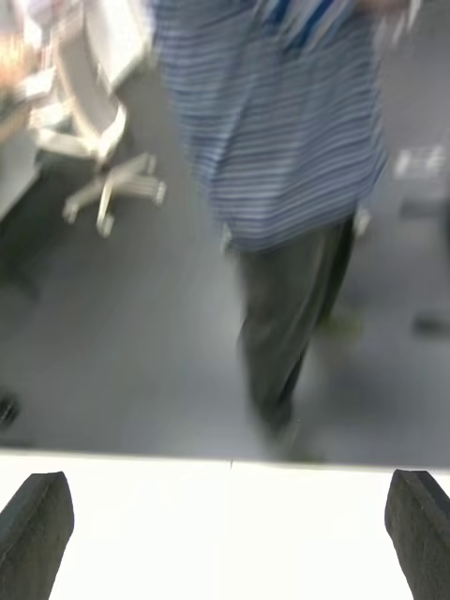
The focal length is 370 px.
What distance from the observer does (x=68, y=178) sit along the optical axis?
2.744 metres

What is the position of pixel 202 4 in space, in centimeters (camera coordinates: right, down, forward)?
(-1.8, -31.7, 38.8)

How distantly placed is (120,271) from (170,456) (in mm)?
1027

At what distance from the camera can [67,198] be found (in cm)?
257.7

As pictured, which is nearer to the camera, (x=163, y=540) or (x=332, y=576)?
(x=332, y=576)

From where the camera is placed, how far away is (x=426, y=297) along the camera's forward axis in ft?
4.640

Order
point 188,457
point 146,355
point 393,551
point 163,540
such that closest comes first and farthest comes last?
point 393,551 < point 163,540 < point 188,457 < point 146,355

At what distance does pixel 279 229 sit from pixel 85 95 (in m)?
1.554

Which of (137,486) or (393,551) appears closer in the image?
(393,551)

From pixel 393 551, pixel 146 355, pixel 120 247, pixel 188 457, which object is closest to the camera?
pixel 393 551

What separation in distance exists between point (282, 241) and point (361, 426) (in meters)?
0.891

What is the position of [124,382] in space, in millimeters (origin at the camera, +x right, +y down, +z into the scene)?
(-391, 334, 1502)

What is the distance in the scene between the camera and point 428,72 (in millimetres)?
2443

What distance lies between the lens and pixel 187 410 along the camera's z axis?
53.57 inches

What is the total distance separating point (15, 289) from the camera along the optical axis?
208.9cm

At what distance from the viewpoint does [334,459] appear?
1147 millimetres

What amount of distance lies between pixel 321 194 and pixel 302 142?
2.99 inches

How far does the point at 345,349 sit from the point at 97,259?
1412 mm

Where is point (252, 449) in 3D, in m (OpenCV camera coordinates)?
(0.108, 0.495, 1.226)

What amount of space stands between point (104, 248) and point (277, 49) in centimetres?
184.8

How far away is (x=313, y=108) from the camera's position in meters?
0.449

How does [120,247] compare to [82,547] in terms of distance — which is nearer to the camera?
[82,547]

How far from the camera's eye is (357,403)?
4.049ft
